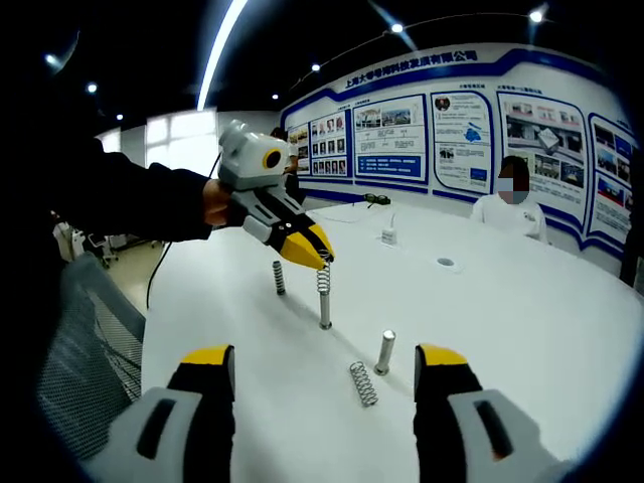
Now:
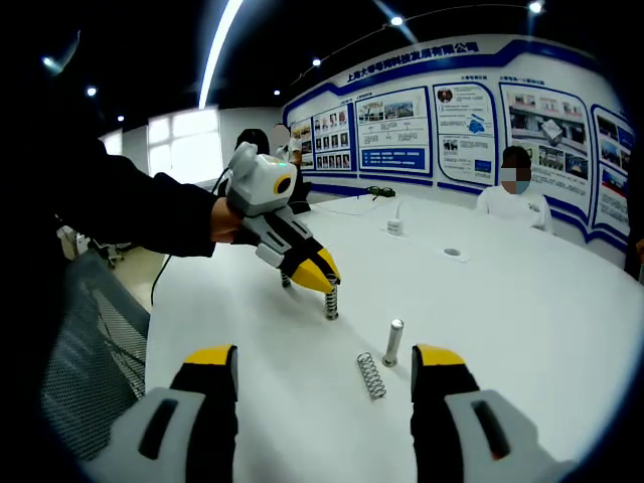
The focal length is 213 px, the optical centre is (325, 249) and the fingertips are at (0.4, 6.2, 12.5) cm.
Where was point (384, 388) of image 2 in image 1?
[376, 396]
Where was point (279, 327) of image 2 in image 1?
[273, 333]
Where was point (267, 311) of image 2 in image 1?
[262, 316]
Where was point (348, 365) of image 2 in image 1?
[340, 374]
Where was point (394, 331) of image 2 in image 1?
[386, 342]
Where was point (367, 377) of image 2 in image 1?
[360, 385]
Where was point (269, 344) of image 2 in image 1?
[263, 351]
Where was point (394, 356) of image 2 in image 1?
[386, 365]
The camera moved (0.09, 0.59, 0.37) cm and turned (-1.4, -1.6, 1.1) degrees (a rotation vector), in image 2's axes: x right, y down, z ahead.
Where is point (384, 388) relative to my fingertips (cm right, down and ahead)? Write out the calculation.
Match in image 1: (376, 396)
Lens distortion: too large to triangulate
Depth by eye: about 16.4 cm
Right of the camera: about 5.5 cm
Down from the camera: about 13.2 cm
From the fingertips = (right, down, depth) - fingertips = (5.5, 13.2, 16.4) - (0.4, 6.2, 12.5) = (5.1, 7.0, 3.9) cm
Between the fingers? no
